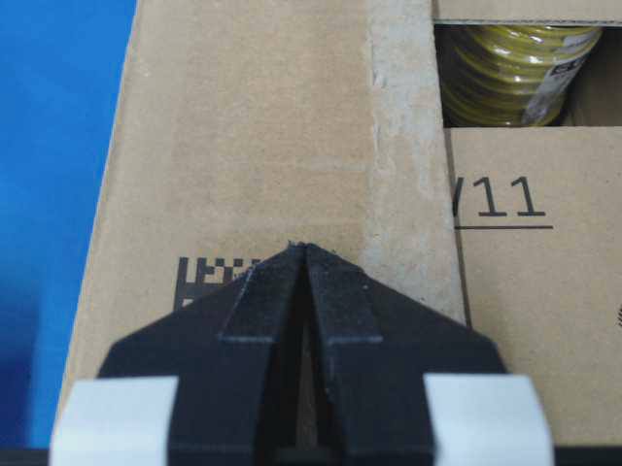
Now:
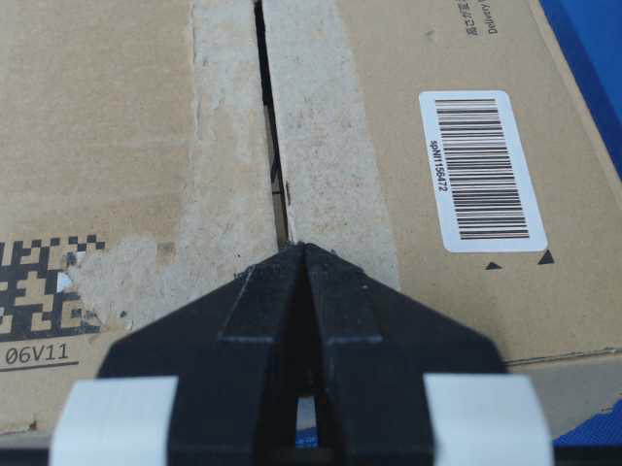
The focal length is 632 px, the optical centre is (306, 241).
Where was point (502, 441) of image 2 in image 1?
on the gripper
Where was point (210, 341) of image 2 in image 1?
on the gripper
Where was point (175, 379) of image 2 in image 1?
on the gripper
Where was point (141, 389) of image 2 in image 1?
on the gripper
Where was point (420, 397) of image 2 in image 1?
on the gripper
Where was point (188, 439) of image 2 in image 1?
on the gripper
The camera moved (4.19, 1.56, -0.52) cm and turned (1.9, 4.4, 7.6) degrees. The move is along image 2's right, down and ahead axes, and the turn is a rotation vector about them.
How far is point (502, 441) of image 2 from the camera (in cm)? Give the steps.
Same point in image 1: it moves with the camera, so can't triangulate
Depth ≈ 7.7 cm
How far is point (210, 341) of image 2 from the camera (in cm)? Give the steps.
Same point in image 1: it moves with the camera, so can't triangulate
Depth ≈ 9.6 cm
